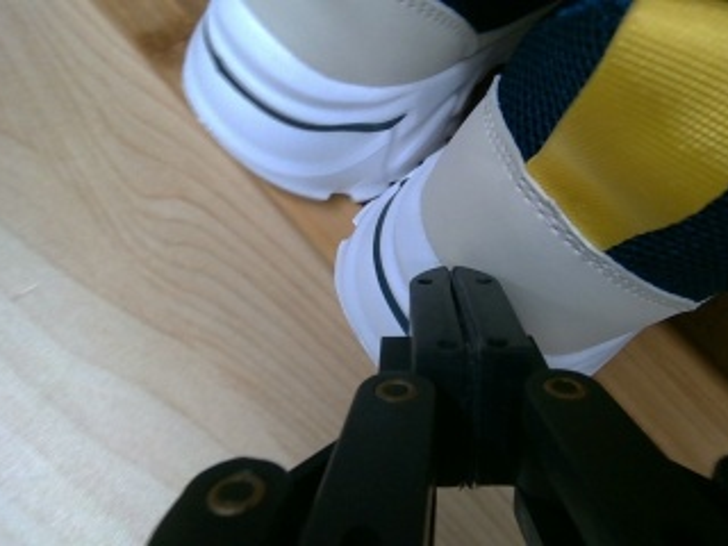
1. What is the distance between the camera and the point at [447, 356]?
about 7.6cm
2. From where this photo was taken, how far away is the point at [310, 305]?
about 15.8cm
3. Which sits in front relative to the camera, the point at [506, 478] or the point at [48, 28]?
the point at [506, 478]
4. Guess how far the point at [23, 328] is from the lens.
about 14.6cm
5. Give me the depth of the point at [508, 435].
about 7.5cm
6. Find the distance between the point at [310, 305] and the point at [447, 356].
about 8.7cm
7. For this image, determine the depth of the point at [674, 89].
about 7.7cm
